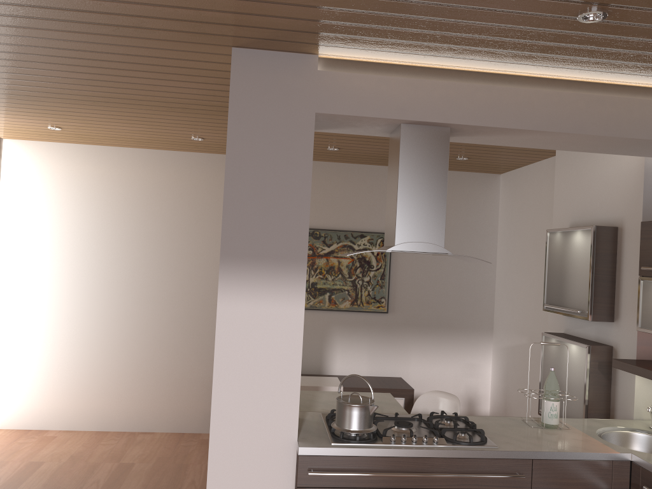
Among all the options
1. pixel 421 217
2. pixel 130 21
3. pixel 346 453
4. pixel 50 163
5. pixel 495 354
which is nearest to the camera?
pixel 130 21

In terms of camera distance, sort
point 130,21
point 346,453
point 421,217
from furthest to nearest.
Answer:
point 421,217 > point 346,453 > point 130,21

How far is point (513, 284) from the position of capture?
17.5 feet

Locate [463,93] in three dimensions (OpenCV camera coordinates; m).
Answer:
(0.66, -0.73, 2.71)

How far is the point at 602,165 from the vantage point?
12.3ft

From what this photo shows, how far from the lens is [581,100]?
277 cm

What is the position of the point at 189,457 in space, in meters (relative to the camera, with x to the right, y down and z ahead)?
(-1.16, 1.80, 4.78)

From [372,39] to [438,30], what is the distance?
0.94 feet

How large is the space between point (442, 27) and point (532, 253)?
3.21 meters

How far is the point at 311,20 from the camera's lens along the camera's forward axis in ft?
7.40

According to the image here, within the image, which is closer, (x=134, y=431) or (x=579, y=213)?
(x=579, y=213)

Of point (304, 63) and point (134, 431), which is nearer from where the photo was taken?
point (304, 63)

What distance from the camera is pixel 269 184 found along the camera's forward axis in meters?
2.61

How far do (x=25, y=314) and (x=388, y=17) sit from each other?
4.60m

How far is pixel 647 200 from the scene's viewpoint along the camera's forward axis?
3.34 metres

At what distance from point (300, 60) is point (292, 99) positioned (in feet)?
0.61

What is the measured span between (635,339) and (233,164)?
8.35 feet

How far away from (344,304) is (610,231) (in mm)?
2674

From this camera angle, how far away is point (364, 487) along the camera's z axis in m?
2.55

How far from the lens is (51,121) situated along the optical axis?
4.43 metres

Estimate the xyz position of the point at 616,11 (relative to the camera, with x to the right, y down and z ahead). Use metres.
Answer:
(1.05, -0.84, 2.03)

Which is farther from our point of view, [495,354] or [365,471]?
[495,354]

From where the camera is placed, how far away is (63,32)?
252cm
